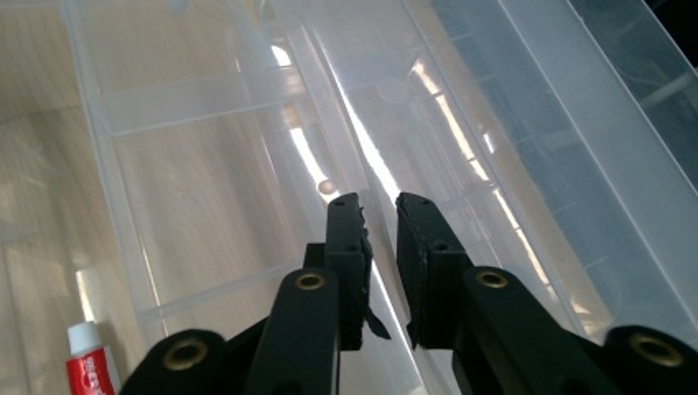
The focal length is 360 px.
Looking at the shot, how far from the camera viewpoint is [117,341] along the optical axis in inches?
9.11

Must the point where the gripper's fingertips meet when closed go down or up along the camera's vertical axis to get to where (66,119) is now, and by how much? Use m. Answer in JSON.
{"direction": "up", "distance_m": 0.068}

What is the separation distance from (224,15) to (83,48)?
0.392 feet

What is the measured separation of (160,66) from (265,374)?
321 millimetres

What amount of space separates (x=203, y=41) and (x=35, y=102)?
0.444 feet

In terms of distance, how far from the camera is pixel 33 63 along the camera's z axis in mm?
273

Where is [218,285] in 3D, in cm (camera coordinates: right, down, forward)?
(-9.3, 6.3, 25.7)

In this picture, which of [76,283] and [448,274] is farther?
[76,283]

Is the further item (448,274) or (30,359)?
(30,359)

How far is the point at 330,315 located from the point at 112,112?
29.5cm

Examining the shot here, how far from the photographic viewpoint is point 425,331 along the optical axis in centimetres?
8.2

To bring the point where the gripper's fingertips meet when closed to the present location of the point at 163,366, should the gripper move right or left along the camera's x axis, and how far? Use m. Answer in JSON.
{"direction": "left", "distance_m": 0.037}

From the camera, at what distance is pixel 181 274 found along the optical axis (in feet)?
0.831

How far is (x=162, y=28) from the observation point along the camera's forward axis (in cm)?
31.3

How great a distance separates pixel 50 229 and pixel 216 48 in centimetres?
19.3

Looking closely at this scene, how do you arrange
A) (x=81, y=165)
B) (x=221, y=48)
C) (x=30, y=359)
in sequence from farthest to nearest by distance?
(x=221, y=48) > (x=81, y=165) > (x=30, y=359)

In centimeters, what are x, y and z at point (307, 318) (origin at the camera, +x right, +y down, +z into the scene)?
(-0.7, 2.1, 6.1)

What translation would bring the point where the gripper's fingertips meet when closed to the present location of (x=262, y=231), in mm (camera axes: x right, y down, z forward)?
(-74, 17, 162)

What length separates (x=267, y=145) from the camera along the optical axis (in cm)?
29.5

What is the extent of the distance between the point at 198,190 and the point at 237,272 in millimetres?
71

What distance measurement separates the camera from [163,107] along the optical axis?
28.9cm

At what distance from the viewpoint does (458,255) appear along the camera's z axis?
0.252 feet

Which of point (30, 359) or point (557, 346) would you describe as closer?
point (557, 346)

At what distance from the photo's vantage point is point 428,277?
7.8 centimetres

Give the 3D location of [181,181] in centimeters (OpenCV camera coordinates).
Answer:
(-12.7, -1.3, 27.4)

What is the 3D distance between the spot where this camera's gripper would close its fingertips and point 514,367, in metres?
0.065

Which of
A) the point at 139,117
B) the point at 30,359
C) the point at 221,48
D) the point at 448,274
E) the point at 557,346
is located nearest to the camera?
the point at 557,346
